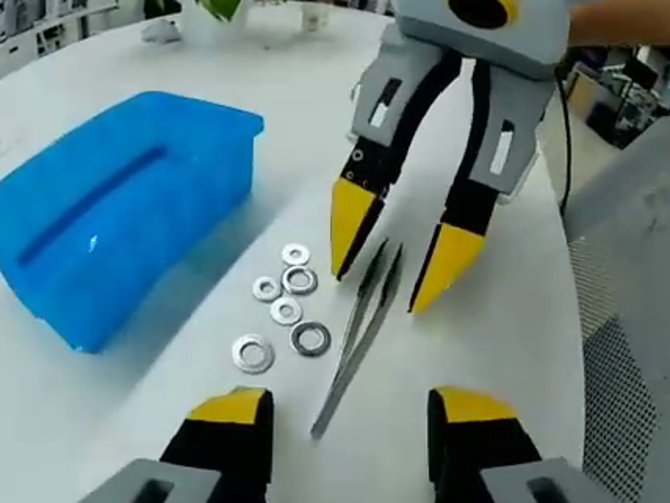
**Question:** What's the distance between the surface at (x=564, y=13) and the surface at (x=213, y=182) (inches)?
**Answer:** about 7.2 in

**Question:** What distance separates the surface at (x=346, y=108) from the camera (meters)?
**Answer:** about 0.347 m

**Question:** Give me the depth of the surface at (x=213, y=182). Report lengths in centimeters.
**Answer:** about 17.2 cm

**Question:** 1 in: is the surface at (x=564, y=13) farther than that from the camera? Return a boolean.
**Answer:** true

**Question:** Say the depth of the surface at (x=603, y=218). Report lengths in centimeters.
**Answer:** about 23.8 cm

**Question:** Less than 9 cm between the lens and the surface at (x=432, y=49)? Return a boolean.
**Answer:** false

